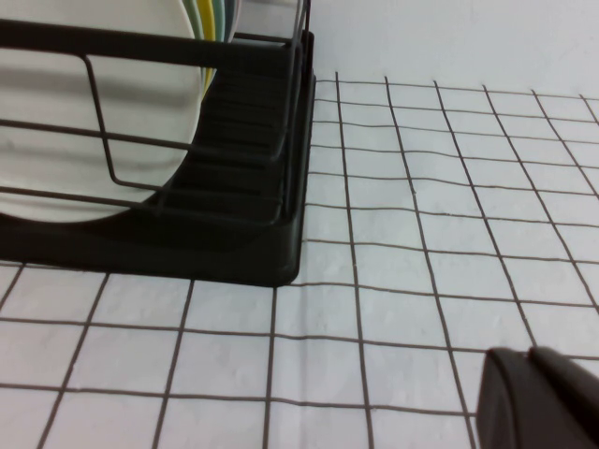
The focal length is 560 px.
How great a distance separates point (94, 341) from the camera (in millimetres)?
318

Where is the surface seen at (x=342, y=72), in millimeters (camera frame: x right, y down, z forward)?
(54, -170, 608)

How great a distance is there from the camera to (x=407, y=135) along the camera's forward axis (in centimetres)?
52.0

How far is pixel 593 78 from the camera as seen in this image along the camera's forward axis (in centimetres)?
60.7

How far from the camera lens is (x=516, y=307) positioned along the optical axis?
367mm

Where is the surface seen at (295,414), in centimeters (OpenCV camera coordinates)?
(0.2, 9.6, 29.5)

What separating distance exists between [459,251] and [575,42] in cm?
32.5

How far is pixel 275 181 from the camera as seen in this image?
423mm

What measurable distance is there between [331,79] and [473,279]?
298 mm

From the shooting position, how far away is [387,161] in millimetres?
482

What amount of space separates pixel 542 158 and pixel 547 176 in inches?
1.13

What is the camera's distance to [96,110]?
30.7 cm

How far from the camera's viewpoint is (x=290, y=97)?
1.053ft

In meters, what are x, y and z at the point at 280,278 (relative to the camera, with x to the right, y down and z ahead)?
(-0.007, 0.030, 0.358)

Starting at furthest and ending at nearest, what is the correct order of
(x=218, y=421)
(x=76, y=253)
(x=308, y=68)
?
(x=308, y=68) → (x=76, y=253) → (x=218, y=421)

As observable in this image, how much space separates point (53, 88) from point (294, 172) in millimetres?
157

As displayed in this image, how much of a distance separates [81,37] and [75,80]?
6.8cm

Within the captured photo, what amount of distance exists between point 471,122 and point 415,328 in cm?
28.4

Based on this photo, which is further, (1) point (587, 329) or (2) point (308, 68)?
(2) point (308, 68)

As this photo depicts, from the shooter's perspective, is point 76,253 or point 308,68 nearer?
point 76,253

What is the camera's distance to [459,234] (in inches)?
16.35

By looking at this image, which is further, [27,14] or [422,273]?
[422,273]

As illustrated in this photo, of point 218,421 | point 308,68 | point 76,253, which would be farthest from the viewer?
point 308,68
